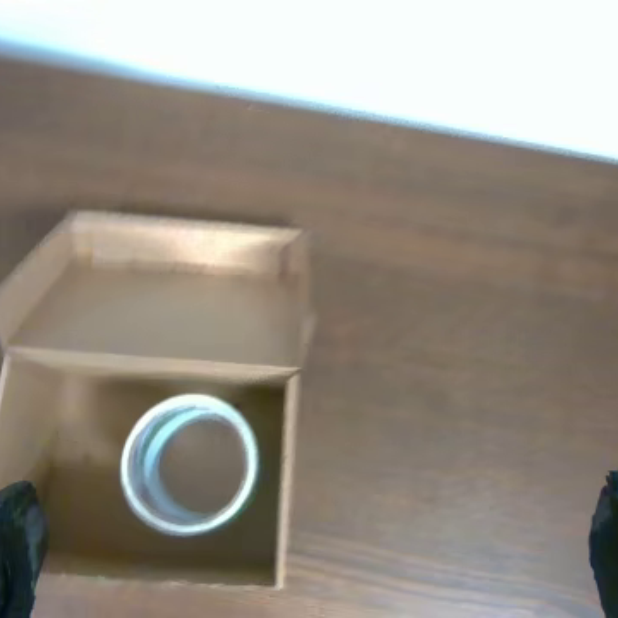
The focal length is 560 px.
The cardboard box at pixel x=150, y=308 is at a depth of 41.0 centimeters.
The off-center distance of the cardboard box from the gripper centerline is 12.6 centimeters to the left.
